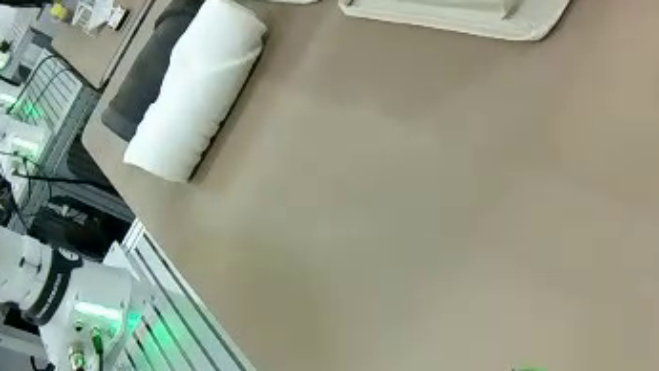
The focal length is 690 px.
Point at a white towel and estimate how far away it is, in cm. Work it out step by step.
Pixel: (216, 52)
Edges: (152, 172), (239, 6)
Span in the image = sqrt((239 - 152)^2 + (172 - 6)^2) = 187 px
Actual span: about 20.7 cm
Depth = focal length * actual span / span in the image = 690 * 20.7 / 187 = 76.4 cm
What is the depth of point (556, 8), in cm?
44.3
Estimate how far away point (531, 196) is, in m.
0.417
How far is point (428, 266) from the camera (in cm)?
46.0
